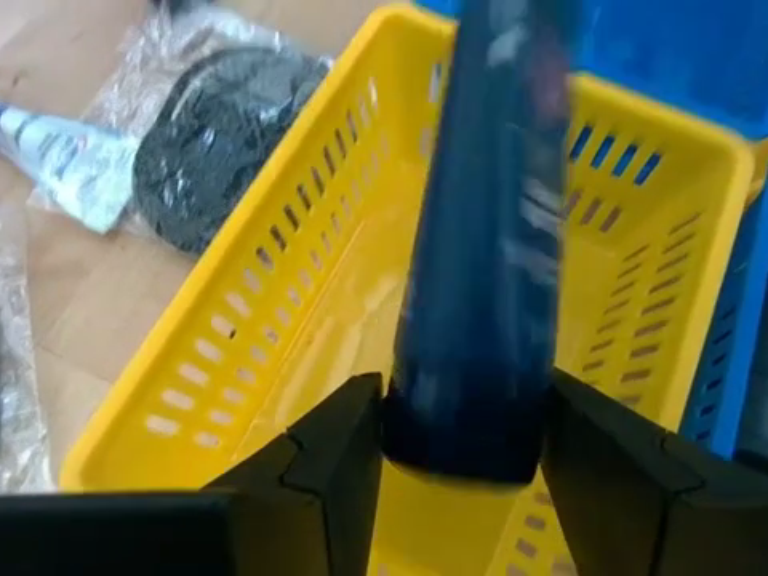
Which of the white tube located at (4, 128) and the dark blue bottle located at (476, 271) is closer to the fingertips of the robot arm?
the dark blue bottle
